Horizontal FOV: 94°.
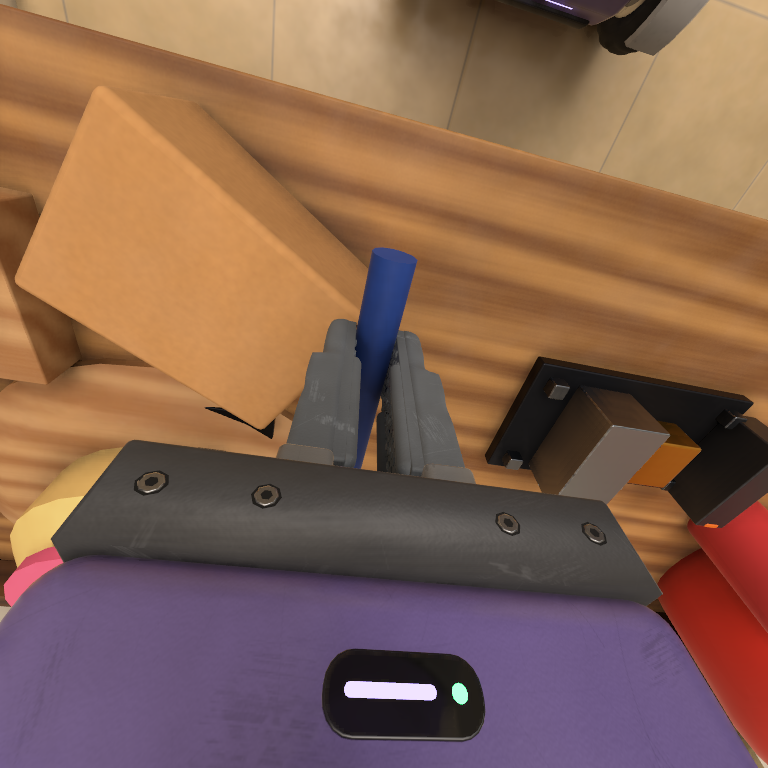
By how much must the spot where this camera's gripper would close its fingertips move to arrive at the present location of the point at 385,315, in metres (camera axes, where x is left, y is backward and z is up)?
(-0.007, 0.027, 0.011)

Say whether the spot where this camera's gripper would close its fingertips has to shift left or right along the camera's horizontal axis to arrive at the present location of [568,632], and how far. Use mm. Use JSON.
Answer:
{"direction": "right", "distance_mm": 33}

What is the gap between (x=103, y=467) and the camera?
0.34 metres

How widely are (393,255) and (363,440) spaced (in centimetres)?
8.2

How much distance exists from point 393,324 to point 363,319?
0.037 ft

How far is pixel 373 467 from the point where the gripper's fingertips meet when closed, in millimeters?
299

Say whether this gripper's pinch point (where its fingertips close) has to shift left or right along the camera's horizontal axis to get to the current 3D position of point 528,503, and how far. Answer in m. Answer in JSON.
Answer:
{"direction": "right", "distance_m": 0.035}

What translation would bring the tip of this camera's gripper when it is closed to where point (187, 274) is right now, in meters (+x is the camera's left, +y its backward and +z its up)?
(0.099, -0.038, 0.046)

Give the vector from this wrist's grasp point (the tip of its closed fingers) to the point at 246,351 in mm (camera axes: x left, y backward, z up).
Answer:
(79, -66, 7)

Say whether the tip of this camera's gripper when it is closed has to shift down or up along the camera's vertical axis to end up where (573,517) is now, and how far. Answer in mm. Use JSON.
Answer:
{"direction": "down", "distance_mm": 39}

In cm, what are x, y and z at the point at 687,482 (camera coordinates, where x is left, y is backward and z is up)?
(-34.2, -40.1, -11.1)

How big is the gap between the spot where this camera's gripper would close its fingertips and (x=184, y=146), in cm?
13.5

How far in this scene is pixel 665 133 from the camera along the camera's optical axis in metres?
0.95

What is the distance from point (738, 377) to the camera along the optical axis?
36.6 centimetres

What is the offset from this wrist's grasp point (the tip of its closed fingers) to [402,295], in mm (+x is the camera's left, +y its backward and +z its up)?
(-13, 29, 18)

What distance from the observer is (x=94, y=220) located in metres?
0.17

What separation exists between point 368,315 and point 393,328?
1.0cm

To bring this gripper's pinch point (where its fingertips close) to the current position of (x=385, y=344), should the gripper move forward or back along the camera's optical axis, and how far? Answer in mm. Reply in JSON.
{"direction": "back", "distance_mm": 20}

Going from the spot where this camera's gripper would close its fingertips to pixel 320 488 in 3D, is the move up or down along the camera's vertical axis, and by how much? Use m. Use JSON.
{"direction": "down", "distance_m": 0.031}

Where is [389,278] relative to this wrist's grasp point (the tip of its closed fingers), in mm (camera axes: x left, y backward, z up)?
(-8, 35, 22)
